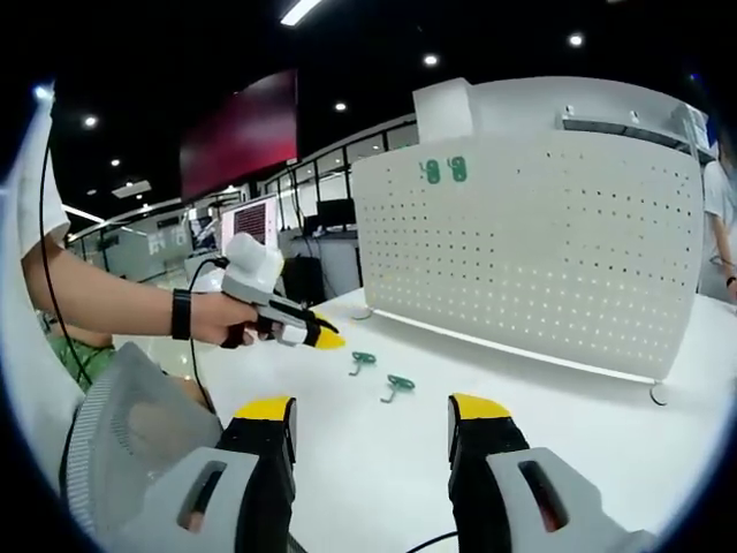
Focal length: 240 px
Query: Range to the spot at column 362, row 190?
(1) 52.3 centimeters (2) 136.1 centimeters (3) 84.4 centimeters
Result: 1
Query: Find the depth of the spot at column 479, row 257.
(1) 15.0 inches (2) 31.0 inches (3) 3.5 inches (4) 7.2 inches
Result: 1
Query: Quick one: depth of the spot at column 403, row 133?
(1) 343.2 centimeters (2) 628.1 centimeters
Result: 1
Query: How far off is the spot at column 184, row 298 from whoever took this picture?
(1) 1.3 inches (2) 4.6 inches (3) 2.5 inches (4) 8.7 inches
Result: 4
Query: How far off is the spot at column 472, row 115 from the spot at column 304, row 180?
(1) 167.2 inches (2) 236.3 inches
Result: 1
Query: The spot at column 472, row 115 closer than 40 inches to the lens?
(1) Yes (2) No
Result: 2
